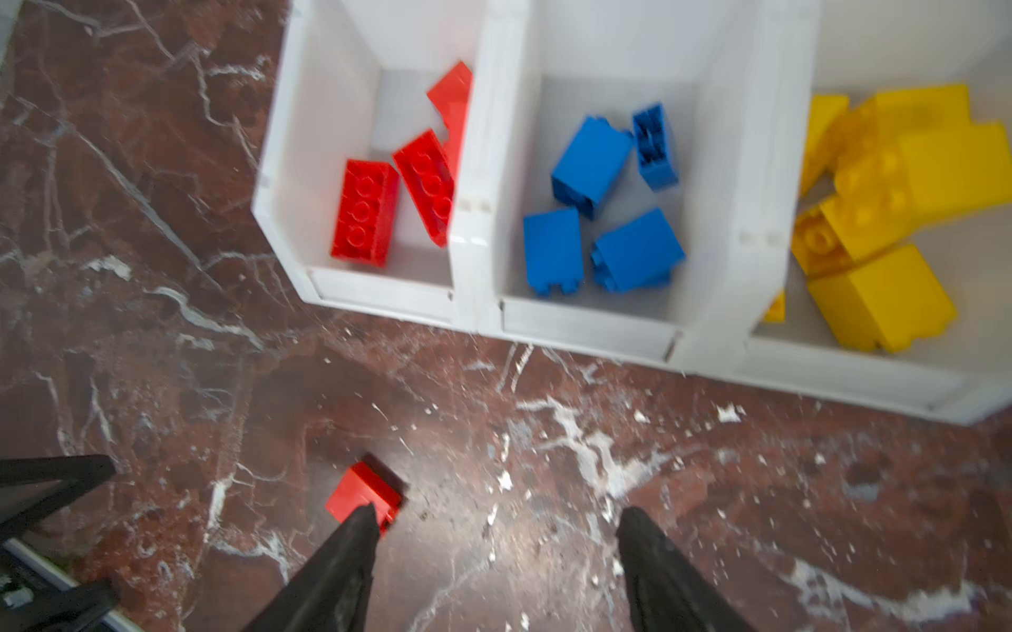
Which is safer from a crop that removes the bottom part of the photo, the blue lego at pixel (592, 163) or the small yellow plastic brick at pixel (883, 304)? the blue lego
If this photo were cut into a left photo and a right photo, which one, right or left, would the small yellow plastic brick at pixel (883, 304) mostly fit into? right
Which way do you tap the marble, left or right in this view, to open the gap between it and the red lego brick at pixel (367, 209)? right
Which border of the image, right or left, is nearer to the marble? right
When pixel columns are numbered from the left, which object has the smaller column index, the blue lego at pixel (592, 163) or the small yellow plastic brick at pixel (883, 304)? the blue lego
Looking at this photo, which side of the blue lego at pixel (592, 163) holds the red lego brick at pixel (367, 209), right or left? left
